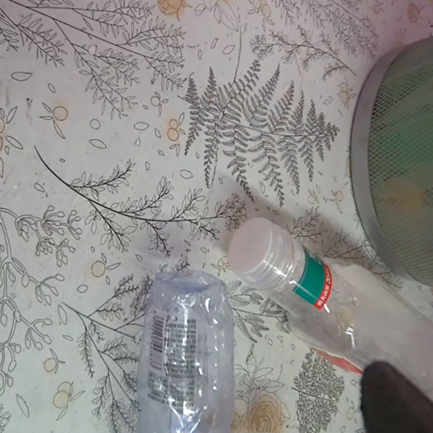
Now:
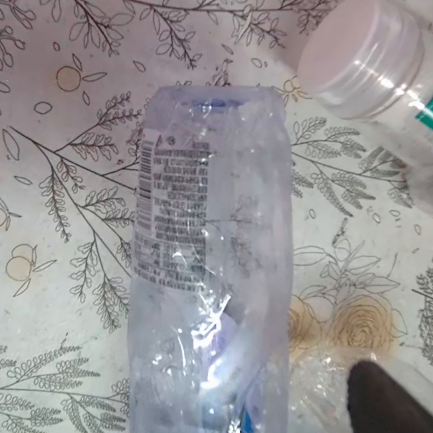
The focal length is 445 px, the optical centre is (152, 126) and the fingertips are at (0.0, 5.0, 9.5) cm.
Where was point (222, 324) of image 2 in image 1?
[201, 428]
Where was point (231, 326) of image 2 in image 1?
[205, 428]
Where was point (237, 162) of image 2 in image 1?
[207, 328]
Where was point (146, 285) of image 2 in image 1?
[159, 406]
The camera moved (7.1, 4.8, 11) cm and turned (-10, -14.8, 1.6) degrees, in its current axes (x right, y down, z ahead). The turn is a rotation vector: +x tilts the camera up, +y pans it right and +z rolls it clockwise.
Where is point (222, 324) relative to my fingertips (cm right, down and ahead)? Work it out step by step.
In image 1: (201, 428)
Lens distortion: small
Corrected for the turn = (201, 428) rotated by (10, 14.8, -1.6) degrees = (320, 337)
Shift in x = 320 - 222 = 98 px
Pixels from centre = 320 - 152 = 168 px
Depth = (focal length * move right - pixels from centre * move ahead) / shift = (445 * 7.1 - 168 * 11) / 98 = (3159.5 - 1848) / 98 = 1311.5 / 98 = 13.4 cm
Right of the camera ~ 2.1 cm
Down from the camera ~ 5.6 cm
Offset = (right, down, depth) - fingertips = (2.1, 5.6, 13.4) - (0.0, 5.0, 9.5) = (2.1, 0.6, 3.9) cm
Between the fingers? no
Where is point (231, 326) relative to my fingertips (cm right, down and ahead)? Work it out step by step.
In image 1: (205, 428)
Lens distortion: small
Corrected for the turn = (205, 428) rotated by (10, 14.8, -1.6) degrees = (324, 338)
Shift in x = 324 - 231 = 93 px
Pixels from centre = 324 - 152 = 172 px
Depth = (focal length * move right - pixels from centre * move ahead) / shift = (445 * 7.1 - 172 * 11) / 93 = (3159.5 - 1892) / 93 = 1267.5 / 93 = 13.6 cm
Right of the camera ~ 2.4 cm
Down from the camera ~ 5.7 cm
Offset = (right, down, depth) - fingertips = (2.4, 5.7, 13.6) - (0.0, 5.0, 9.5) = (2.4, 0.7, 4.1) cm
Between the fingers? no
